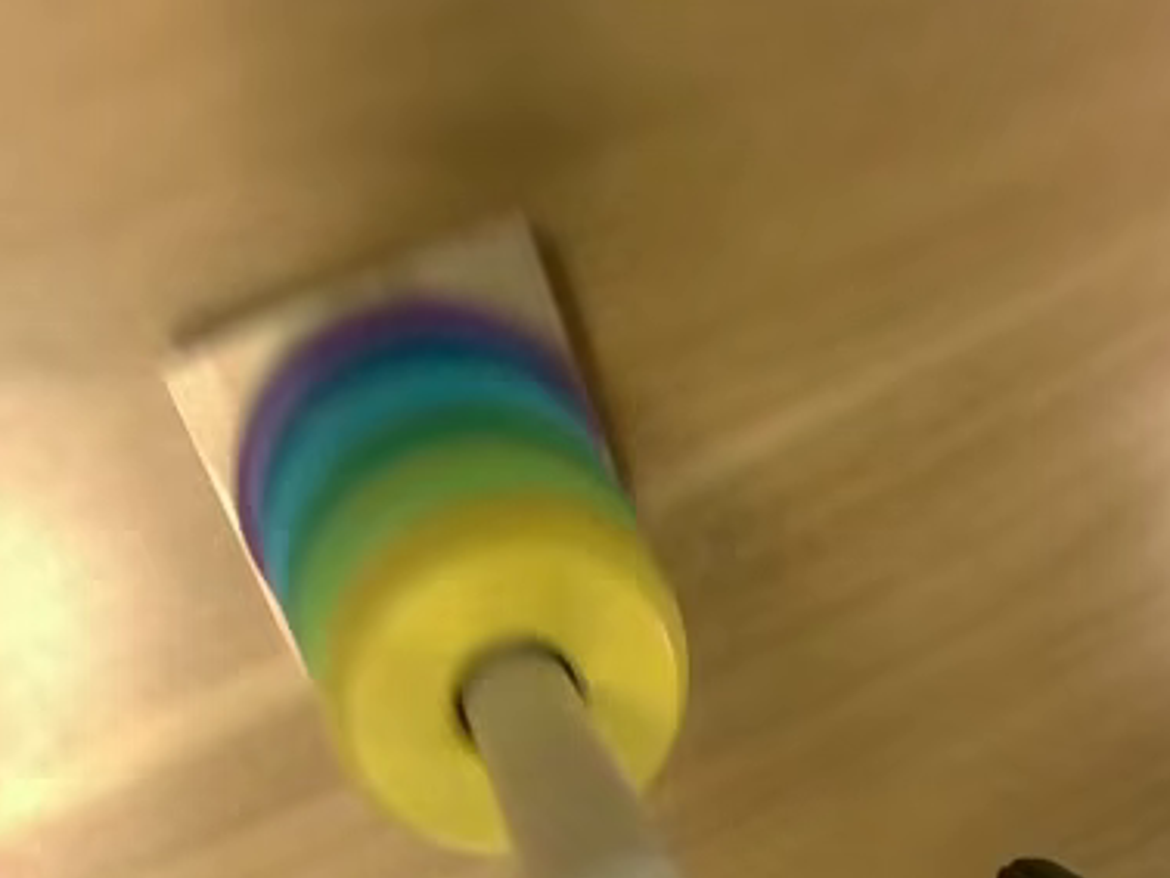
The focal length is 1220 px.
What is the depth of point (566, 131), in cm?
27.2
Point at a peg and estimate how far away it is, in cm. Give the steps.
Location: (578, 826)
Opposite edges: (511, 834), (633, 788)
Span in the image = sqrt((633 - 511)**2 + (834 - 788)**2) = 130 px
Physical span ~ 1.3 cm
Depth = focal length * physical span / span in the image = 1220 * 1.3 / 130 = 12.2 cm
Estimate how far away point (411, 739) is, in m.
0.155
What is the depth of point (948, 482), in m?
0.311
